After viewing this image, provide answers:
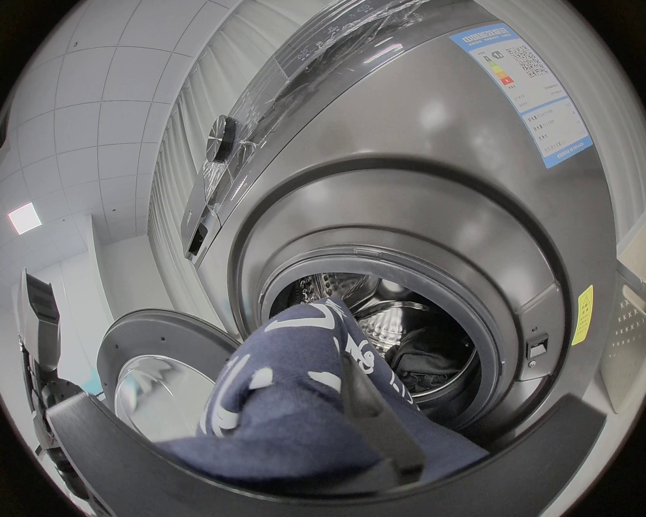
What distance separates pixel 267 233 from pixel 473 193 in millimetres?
191

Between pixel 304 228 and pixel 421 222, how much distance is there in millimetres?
103

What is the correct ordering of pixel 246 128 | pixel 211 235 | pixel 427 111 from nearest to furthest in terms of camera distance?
pixel 427 111, pixel 246 128, pixel 211 235

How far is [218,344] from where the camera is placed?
255 mm

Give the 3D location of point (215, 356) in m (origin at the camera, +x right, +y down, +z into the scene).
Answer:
(-0.188, 0.173, 0.247)

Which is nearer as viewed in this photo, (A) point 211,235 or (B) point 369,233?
(B) point 369,233

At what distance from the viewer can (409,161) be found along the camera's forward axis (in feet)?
0.322

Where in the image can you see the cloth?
[303,397]

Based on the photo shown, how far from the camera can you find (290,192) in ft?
0.510

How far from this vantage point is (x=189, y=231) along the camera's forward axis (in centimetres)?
28.5

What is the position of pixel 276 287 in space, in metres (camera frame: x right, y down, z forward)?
(-0.056, 0.035, 0.202)

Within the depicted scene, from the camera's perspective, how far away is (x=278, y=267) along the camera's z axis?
20.1 centimetres

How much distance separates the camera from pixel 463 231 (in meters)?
0.097

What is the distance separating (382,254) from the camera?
0.424 feet

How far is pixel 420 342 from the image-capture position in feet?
1.009

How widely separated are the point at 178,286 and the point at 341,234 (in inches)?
118.45

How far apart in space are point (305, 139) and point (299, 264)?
0.114 m

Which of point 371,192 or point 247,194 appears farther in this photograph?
point 247,194
